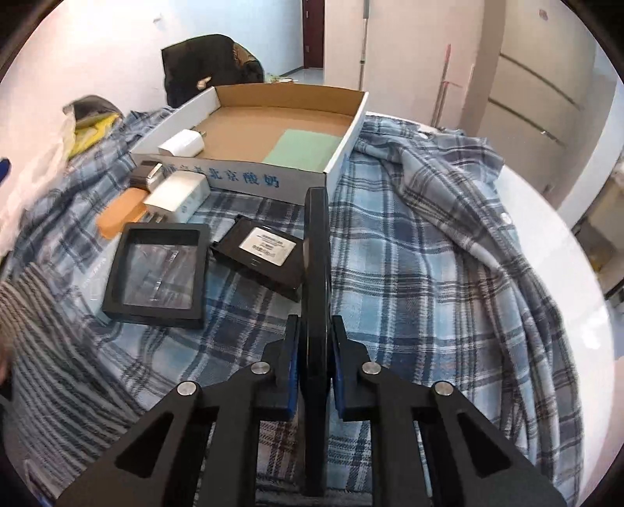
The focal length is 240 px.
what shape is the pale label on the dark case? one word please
rectangular

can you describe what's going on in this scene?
a black gripper reaches over a round white table draped with blue checked fabric. on it are an open shallow box, a black frame with a clear window, a black case with a label and a few small white and orange items. behind the table there's a dark bag and some pale walls.

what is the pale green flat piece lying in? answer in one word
box

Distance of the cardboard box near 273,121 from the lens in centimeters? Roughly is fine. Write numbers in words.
twenty-seven centimetres

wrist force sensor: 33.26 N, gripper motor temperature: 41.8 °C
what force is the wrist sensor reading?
33.26 N

